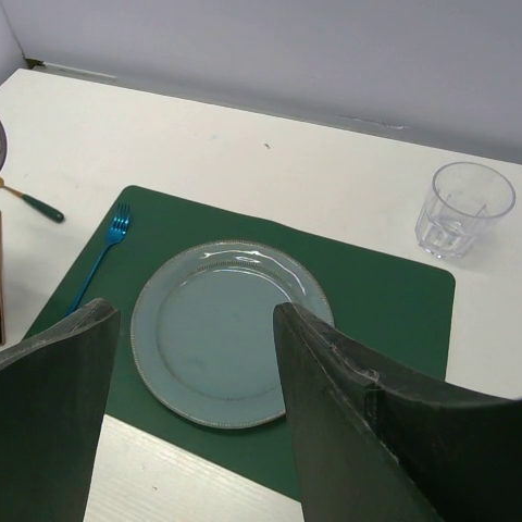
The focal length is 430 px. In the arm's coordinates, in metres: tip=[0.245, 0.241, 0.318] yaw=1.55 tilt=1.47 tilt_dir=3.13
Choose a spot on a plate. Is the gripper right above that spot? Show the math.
Plate: at (202, 339)
Going straight down, the gripper lands at: (226, 462)
Offset right in the image ≈ -0.024 m
Offset up in the image ≈ 0.125 m
Image right, in the arm's axes = (cos(yaw), sin(yaw)) = (cos(1.55), sin(1.55)) = (0.021, 1.000)
Image up, in the arm's axes = (-sin(yaw), cos(yaw)) = (-1.000, 0.021)
Move = offset right · image right + offset up · image up = -0.024 · (0.021, 1.000) + 0.125 · (-1.000, 0.021) = (-0.126, -0.021) m
Target = tip + move = (0.245, 0.241) + (-0.126, -0.021) = (0.119, 0.220) m
Distance to move = √((-0.126)² + (-0.021)²) = 0.128 m
Lined up (within 0.02 m)? 0.128 ≥ 0.02, so no
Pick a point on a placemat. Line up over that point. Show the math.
Placemat: at (392, 303)
Going straight down, the gripper lands at: (226, 462)
Offset right in the image ≈ 0.194 m
Offset up in the image ≈ 0.164 m
Image right, in the arm's axes = (cos(yaw), sin(yaw)) = (cos(1.55), sin(1.55)) = (0.021, 1.000)
Image up, in the arm's axes = (-sin(yaw), cos(yaw)) = (-1.000, 0.021)
Move = offset right · image right + offset up · image up = 0.194 · (0.021, 1.000) + 0.164 · (-1.000, 0.021) = (-0.160, 0.197) m
Target = tip + move = (0.245, 0.241) + (-0.160, 0.197) = (0.085, 0.438) m
Distance to move = √((-0.160)² + 0.197²) = 0.254 m
Lined up before moving (within 0.02 m)? 0.254 ≥ 0.02, so no
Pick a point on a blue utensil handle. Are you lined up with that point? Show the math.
Blue utensil handle: at (91, 272)
Going straight down, the gripper lands at: (226, 462)
Offset right in the image ≈ -0.165 m
Offset up in the image ≈ 0.222 m
Image right, in the arm's axes = (cos(yaw), sin(yaw)) = (cos(1.55), sin(1.55)) = (0.021, 1.000)
Image up, in the arm's axes = (-sin(yaw), cos(yaw)) = (-1.000, 0.021)
Move = offset right · image right + offset up · image up = -0.165 · (0.021, 1.000) + 0.222 · (-1.000, 0.021) = (-0.225, -0.160) m
Target = tip + move = (0.245, 0.241) + (-0.225, -0.160) = (0.020, 0.081) m
Distance to move = √((-0.225)² + (-0.160)²) = 0.276 m
Lined up (within 0.02 m)? 0.276 ≥ 0.02, so no
